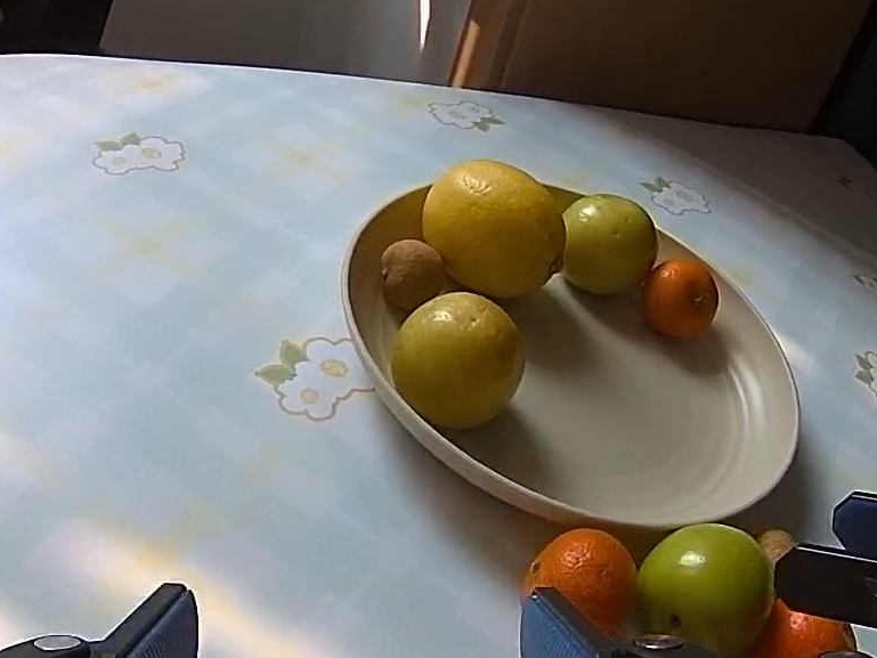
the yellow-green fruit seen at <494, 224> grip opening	0.06 metres.
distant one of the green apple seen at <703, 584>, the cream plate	The cream plate.
